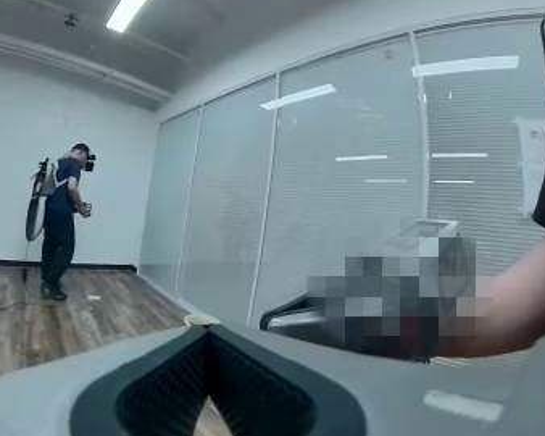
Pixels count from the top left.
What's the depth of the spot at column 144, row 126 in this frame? 3262 millimetres
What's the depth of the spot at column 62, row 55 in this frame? 1866 millimetres
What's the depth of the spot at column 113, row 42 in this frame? 2485 millimetres
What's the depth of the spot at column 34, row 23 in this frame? 1590 millimetres
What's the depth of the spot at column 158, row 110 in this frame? 3380 millimetres
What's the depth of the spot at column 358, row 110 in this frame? 1632 millimetres
